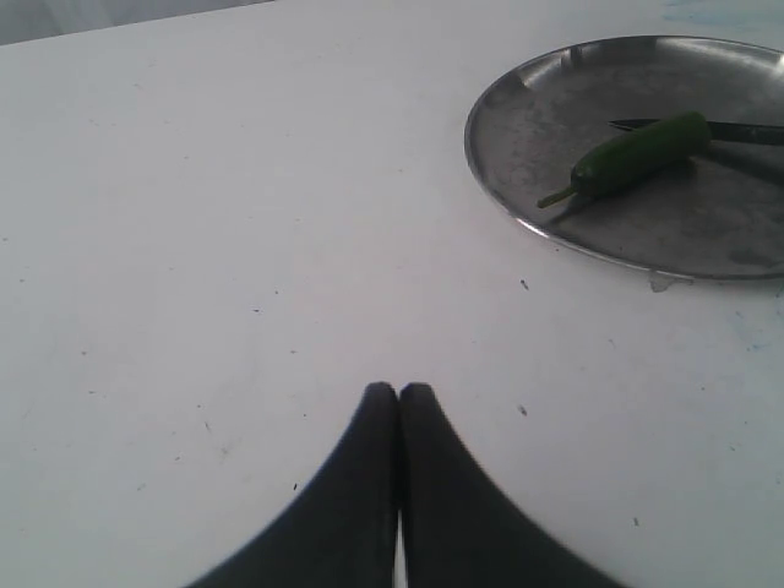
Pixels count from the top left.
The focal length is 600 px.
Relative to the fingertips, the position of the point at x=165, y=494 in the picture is lower.
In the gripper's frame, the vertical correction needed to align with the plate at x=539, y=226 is 2.4 centimeters down.
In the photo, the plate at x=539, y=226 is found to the right of the gripper.
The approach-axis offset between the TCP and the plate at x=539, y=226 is 22.0 centimeters.
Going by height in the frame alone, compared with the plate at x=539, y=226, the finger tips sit lower.
